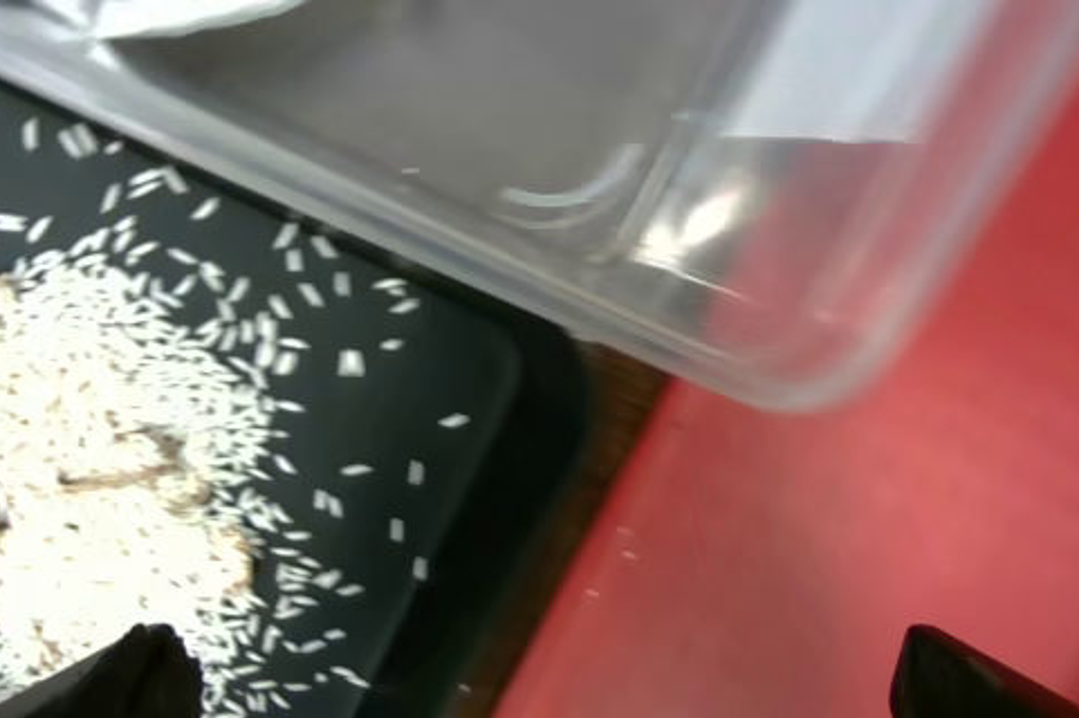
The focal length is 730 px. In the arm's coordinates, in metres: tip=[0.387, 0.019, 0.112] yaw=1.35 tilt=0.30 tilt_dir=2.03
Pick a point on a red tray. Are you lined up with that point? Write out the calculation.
Red tray: pixel (1010, 505)
Where the gripper would land: (444, 415)
Gap right in the image ≈ 0.212 m
Gap up in the image ≈ -0.048 m
Image right, in the arm's axes = (cos(yaw), sin(yaw)) = (cos(1.35), sin(1.35)) = (0.219, 0.976)
Image up, in the arm's axes = (-sin(yaw), cos(yaw)) = (-0.976, 0.219)
Move = gap right × image right + gap up × image up = 0.212 × (0.219, 0.976) + (-0.048) × (-0.976, 0.219) = (0.093, 0.196) m
New position = tip + move = (0.387, 0.019) + (0.093, 0.196) = (0.480, 0.215) m
Distance to move = √(0.093² + 0.196²) = 0.217 m
Lined up (within 0.02 m)? 0.217 ≥ 0.02, so no
